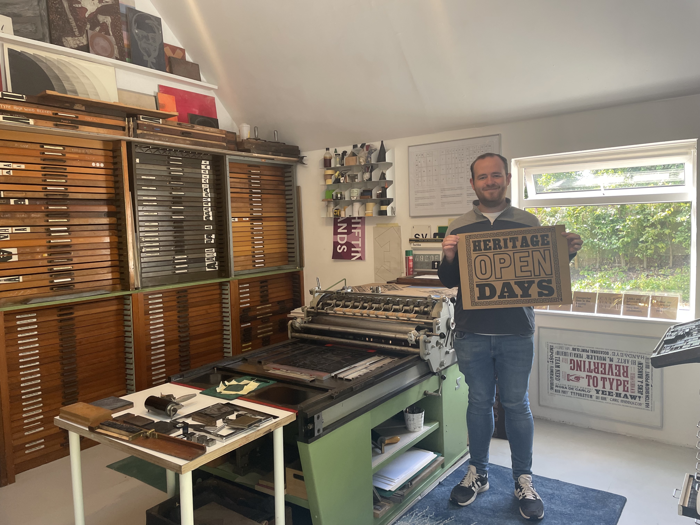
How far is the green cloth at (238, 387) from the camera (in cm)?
214.6
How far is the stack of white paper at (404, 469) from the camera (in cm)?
259.8
